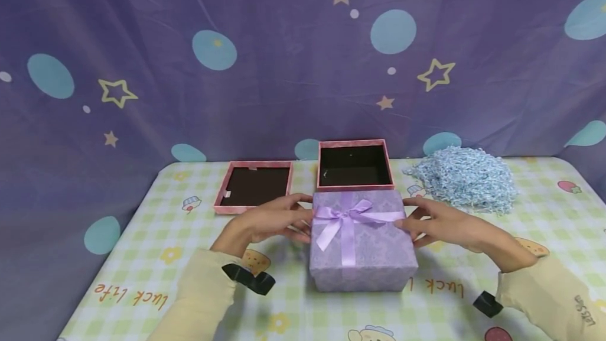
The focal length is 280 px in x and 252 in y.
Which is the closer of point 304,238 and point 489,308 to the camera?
point 489,308

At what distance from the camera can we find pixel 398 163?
666 mm

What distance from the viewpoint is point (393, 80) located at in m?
0.53

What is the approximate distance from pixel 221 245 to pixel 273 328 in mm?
191

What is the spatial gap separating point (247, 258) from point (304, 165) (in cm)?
28.9

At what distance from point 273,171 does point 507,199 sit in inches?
20.25

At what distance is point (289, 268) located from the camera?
1.684 ft

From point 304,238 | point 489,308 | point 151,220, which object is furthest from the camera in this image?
point 151,220

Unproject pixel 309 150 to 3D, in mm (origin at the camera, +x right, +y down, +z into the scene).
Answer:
(17, -54, 696)

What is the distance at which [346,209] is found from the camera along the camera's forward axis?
442 millimetres

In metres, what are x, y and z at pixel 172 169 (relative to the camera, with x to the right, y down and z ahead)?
(-0.332, -0.003, 0.740)

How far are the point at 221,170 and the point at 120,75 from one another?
0.951ft

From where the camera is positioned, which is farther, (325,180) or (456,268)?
(325,180)

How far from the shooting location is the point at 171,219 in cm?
62.3

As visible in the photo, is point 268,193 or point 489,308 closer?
point 489,308

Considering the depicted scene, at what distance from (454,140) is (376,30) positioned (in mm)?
346

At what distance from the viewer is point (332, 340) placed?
1.370 ft

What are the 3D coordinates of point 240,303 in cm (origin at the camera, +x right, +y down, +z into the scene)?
(-10.5, 24.8, 47.3)

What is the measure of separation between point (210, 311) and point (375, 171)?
1.490 feet

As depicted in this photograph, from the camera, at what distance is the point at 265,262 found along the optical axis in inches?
20.78

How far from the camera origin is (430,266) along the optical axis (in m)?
0.48

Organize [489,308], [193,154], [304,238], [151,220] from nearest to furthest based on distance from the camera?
[489,308] → [304,238] → [151,220] → [193,154]

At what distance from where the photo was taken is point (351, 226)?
0.42 m
